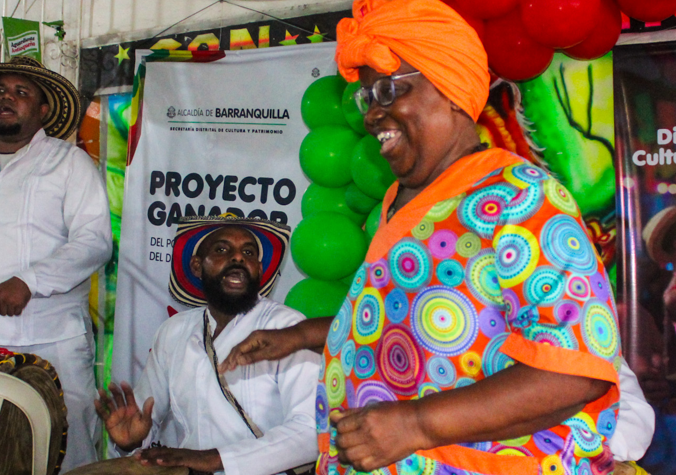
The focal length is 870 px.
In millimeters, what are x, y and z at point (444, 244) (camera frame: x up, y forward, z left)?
(-12, 1501, -186)

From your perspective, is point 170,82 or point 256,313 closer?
point 256,313

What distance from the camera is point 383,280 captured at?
1.56 metres

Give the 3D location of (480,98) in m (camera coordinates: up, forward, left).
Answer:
(0.28, 1.76, -0.29)

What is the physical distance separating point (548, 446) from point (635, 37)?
2661 millimetres

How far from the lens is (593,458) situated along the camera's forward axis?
4.81ft

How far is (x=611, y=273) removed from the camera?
3674 millimetres

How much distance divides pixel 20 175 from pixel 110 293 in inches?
49.2

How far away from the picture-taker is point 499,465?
141 centimetres

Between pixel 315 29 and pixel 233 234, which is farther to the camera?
pixel 315 29

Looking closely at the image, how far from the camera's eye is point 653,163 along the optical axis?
3542mm

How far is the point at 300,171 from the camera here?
4503 mm

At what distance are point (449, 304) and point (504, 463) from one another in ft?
0.90

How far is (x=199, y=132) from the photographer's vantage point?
4.82m

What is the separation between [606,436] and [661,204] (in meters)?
2.25

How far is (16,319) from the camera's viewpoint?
4.17m

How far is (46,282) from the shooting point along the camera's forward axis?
407cm

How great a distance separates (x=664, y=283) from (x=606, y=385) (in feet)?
7.53

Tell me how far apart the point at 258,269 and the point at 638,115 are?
171cm

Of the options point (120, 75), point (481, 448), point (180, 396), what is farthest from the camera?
point (120, 75)

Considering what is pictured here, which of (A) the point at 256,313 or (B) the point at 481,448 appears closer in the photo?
(B) the point at 481,448

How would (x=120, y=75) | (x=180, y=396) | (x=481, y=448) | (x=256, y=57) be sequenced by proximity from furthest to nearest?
(x=120, y=75) → (x=256, y=57) → (x=180, y=396) → (x=481, y=448)

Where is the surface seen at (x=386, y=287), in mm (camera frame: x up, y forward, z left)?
(-89, 1553, -87)
